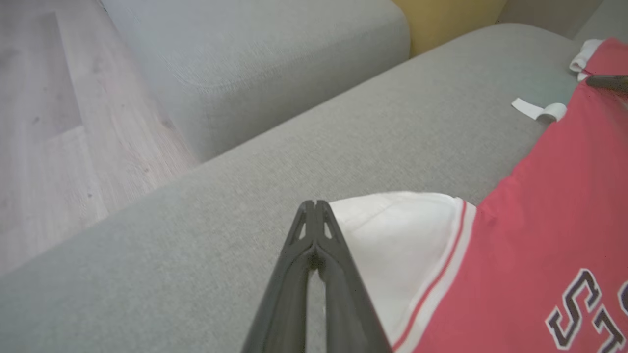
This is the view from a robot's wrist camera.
Estimate depth: pixel (x=233, y=274). In centimeters, please.
18.4 cm
Estimate the distance between the camera and pixel (x=520, y=126). In centimeters, please.
26.7 cm
How far is pixel (x=483, y=90) away from pixel (x=536, y=217)? In centimeters, please.
19.2 cm
